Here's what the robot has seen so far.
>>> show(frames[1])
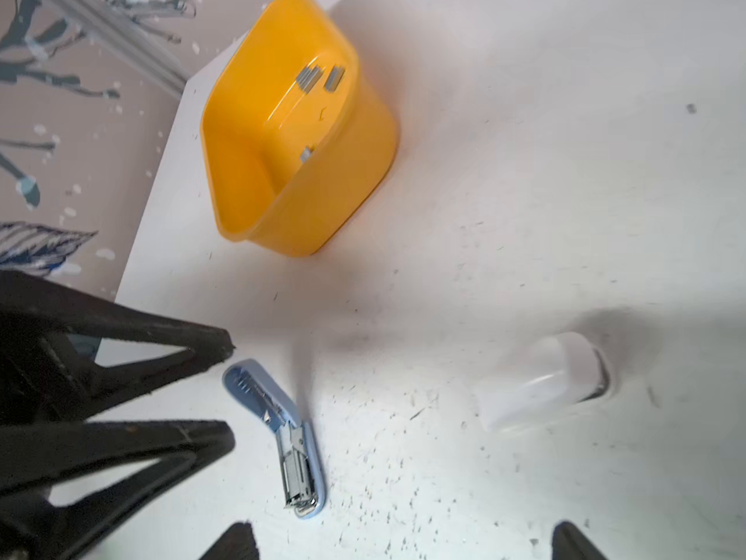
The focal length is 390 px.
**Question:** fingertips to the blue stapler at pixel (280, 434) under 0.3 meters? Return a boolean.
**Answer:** true

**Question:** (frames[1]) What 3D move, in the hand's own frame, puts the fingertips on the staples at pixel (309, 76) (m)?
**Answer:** The TCP reaches the staples at pixel (309, 76) after a tool-frame translation of 0.09 meters to the left, 0.11 meters up and 0.42 meters forward.

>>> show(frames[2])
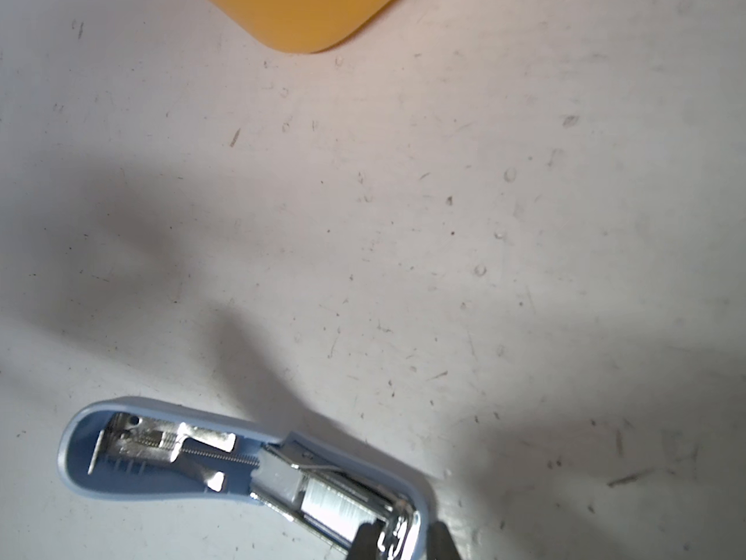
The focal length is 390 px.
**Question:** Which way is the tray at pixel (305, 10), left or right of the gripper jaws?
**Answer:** Horizontally, the tray at pixel (305, 10) is offset from the gripper to the left.

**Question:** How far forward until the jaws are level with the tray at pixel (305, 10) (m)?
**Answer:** Moving straight along its axis, the tool tip reaches the level of the tray at pixel (305, 10) after 0.09 meters.

